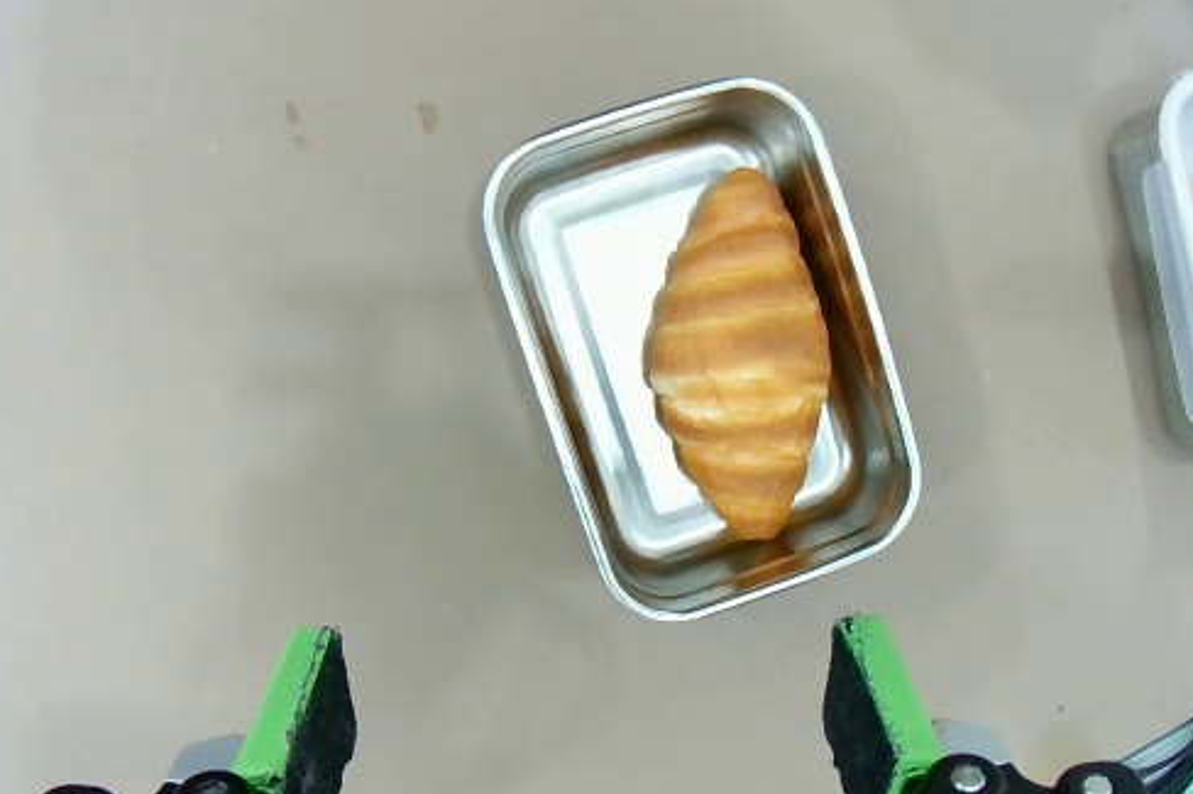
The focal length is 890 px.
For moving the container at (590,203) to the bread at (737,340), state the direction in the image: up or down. down
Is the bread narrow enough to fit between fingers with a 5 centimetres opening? no
